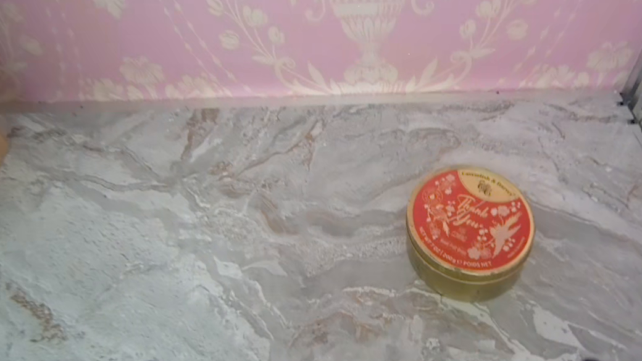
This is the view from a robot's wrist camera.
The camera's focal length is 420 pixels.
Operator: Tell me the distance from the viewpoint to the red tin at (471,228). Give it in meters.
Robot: 0.318 meters
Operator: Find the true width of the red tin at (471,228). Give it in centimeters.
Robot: 9.6 centimeters
